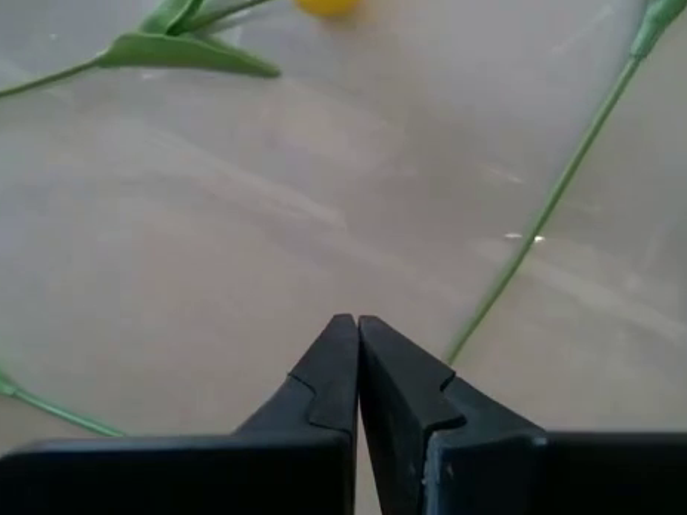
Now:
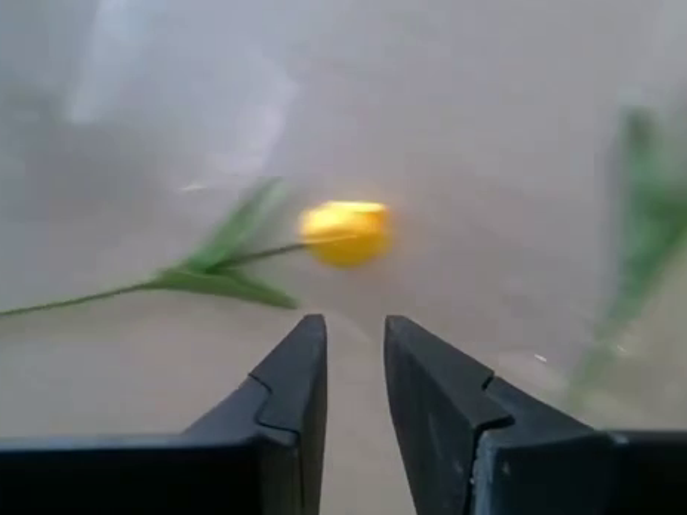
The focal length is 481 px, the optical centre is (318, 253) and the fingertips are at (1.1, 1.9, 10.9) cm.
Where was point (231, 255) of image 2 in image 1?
[198, 9]
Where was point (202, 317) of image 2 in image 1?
[170, 93]
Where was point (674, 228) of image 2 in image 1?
out of view
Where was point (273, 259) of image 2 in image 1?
[248, 11]
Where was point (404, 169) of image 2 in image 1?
out of view
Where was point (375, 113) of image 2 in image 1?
out of view
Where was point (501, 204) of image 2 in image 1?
out of view
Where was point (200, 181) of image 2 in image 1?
out of view
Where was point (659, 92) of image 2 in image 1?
out of view
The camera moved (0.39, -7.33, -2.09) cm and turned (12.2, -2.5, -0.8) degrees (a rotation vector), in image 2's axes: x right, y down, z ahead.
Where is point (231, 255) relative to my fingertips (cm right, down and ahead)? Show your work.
Match in image 1: (198, 9)
Lens distortion: small
Without the rotation = (198, 9) rotated by (-12.2, 2.5, 0.8) degrees = (231, 127)
Parallax in y = 127 - 255 = -128 px
Pixels from centre = 127 - 253 = -126 px
Depth = (focal length * move down - pixels from centre * move ahead) / parallax = (481 * (-7.33) - (-126) * (-2.09)) / (-128) = (-3525.73 - 263.34) / (-128) = -3789.07 / (-128) = 29.6 cm
Right of the camera = (x - centre x) * depth / focal length = (231 - 318) * 29.6 / 481 = -5.4 cm
Down from the camera = (y - centre y) * depth / focal length = (255 - 253) * 29.6 / 481 = 0.1 cm
Offset = (right, down, depth) - fingertips = (-5.4, 0.1, 29.6) - (1.1, 1.9, 10.9) = (-6.5, -1.8, 18.7) cm
If I closed now, would that point be between the fingertips? no
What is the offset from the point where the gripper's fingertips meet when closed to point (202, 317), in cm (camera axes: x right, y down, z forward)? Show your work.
Match in image 1: (170, 93)
Lens distortion: small
Without the rotation = (170, 93) rotated by (-12.2, 2.5, 0.8) degrees = (200, 200)
Parallax in y = 200 - 317 = -117 px
Pixels from centre = 200 - 253 = -53 px
Depth = (focal length * move down - pixels from centre * move ahead) / parallax = (481 * (-7.33) - (-53) * (-2.09)) / (-117) = (-3525.73 - 110.77) / (-117) = -3636.5 / (-117) = 31.1 cm
Right of the camera = (x - centre x) * depth / focal length = (202 - 318) * 31.1 / 481 = -7.5 cm
Down from the camera = (y - centre y) * depth / focal length = (317 - 253) * 31.1 / 481 = 4.1 cm
Offset = (right, down, depth) - fingertips = (-7.5, 4.1, 31.1) - (1.1, 1.9, 10.9) = (-8.6, 2.2, 20.2) cm
If I closed now, would that point be between the fingertips? no
